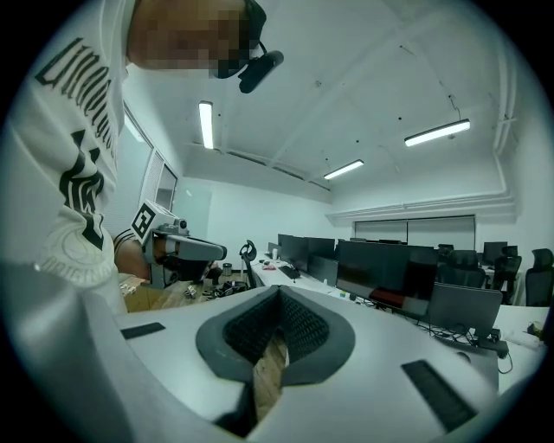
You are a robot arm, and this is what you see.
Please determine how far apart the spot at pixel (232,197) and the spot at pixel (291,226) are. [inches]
Approx. 80.7 in.
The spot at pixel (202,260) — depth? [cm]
Approx. 19.5 cm.
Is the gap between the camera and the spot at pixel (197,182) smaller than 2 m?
No.
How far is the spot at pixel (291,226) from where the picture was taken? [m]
Approx. 4.269 m.
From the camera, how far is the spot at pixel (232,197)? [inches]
Approx. 142.5 in.
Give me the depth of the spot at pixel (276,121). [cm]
Approx. 248.9 cm.
